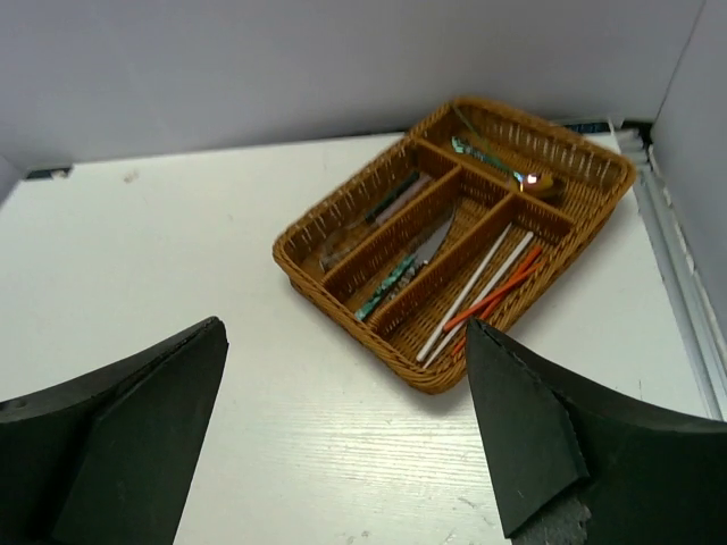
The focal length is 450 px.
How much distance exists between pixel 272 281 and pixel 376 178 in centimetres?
20.8

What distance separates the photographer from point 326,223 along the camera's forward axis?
61.9 cm

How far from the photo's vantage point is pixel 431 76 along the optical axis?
0.68 m

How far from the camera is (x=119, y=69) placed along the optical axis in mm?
710

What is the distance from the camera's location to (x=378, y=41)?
0.64 metres

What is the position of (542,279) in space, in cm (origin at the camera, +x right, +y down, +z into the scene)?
(19.2, 0.1, 47.7)

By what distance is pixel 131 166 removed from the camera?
0.84m

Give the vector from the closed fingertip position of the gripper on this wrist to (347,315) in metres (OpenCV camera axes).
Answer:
(-0.012, 0.023, 0.349)

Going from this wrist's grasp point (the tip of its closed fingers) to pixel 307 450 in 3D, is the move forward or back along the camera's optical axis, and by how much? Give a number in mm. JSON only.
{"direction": "forward", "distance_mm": 333}

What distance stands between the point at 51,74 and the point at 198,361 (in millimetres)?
849

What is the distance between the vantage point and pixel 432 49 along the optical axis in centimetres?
63.8

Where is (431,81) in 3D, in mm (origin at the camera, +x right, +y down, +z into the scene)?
(104, -305, 682)

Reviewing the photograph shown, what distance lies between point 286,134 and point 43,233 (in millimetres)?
467

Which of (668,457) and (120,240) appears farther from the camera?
(120,240)

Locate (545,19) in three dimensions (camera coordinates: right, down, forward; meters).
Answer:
(0.240, -0.342, 0.580)

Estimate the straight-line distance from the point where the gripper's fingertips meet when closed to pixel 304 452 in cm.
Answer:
37.8

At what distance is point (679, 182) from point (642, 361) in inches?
10.85

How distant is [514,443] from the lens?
0.339 feet

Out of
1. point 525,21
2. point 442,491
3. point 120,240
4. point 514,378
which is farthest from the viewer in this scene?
point 120,240

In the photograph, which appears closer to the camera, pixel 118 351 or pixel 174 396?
pixel 174 396

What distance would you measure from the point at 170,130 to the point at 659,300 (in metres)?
0.81

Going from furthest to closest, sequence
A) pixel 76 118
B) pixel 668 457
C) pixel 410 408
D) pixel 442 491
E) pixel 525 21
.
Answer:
pixel 76 118
pixel 525 21
pixel 410 408
pixel 442 491
pixel 668 457

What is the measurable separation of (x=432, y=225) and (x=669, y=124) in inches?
14.26

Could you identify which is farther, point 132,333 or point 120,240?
point 120,240

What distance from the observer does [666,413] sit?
75 millimetres

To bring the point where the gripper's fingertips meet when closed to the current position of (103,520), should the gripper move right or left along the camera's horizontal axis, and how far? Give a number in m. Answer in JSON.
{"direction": "left", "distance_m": 0.041}

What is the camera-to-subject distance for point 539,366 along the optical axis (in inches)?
3.97
